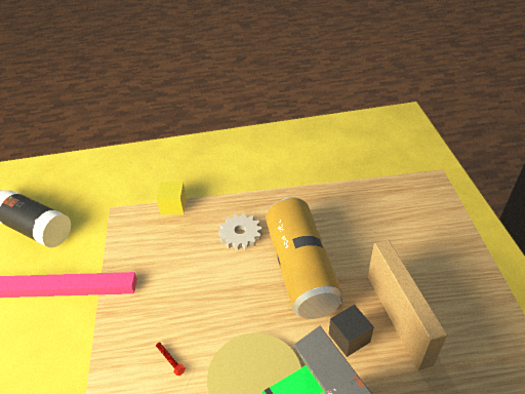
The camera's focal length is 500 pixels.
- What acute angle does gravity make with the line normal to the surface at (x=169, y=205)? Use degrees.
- around 90 deg
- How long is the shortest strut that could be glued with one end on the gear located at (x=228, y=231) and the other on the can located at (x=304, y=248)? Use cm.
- around 1.0 centimetres
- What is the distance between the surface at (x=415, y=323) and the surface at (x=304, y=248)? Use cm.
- around 13.1 centimetres
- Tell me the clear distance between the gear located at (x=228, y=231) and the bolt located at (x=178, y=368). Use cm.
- around 13.7 centimetres
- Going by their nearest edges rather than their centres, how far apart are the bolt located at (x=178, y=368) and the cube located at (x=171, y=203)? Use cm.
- around 17.9 centimetres
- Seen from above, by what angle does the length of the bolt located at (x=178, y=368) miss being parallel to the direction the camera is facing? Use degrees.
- around 40 deg
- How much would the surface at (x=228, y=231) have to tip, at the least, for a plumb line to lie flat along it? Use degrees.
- around 88 deg
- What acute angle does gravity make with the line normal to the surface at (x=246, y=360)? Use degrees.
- around 0 deg
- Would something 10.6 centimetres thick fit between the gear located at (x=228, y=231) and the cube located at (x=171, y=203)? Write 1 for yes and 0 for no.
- 0
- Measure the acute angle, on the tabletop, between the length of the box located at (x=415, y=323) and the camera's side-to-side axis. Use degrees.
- around 74 deg
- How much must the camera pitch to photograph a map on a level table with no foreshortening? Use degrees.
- around 45 deg
